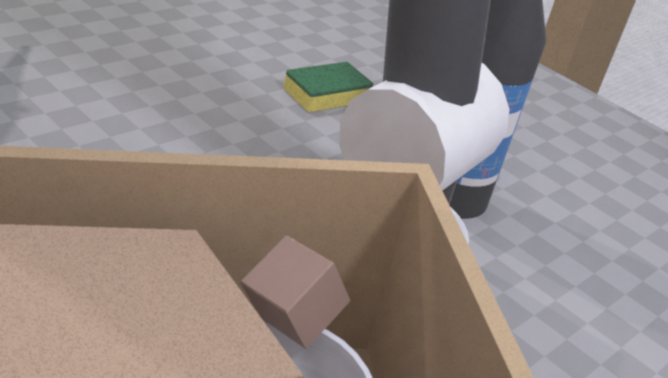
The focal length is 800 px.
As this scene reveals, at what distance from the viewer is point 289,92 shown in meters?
0.937

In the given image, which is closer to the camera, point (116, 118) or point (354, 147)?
point (354, 147)

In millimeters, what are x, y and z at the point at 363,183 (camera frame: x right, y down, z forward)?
(19, -4, 528)

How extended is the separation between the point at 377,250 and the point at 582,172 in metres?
0.435

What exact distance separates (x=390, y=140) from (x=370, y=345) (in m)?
0.158

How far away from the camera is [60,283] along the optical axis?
1.301ft

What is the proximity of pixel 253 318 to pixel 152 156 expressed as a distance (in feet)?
0.410

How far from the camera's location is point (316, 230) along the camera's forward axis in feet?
1.785

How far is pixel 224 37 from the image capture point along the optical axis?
1.034m

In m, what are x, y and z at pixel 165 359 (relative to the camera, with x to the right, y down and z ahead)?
(-0.080, 0.080, 0.379)

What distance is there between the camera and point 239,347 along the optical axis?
41.1 centimetres

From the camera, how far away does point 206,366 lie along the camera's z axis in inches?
15.25

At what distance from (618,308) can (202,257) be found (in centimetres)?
42.5

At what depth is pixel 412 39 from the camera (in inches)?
23.30

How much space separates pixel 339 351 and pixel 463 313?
0.080 m

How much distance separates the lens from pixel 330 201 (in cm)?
53.1

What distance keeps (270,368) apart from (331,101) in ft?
1.807

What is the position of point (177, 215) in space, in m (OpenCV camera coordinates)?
(-0.100, 0.017, 0.515)

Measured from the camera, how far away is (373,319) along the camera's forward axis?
0.607 meters

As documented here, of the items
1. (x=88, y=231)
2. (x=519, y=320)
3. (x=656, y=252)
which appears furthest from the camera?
(x=656, y=252)

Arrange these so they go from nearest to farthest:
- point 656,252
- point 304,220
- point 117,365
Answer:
point 117,365 < point 304,220 < point 656,252

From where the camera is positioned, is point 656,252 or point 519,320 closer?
point 519,320

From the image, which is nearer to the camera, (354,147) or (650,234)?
(354,147)
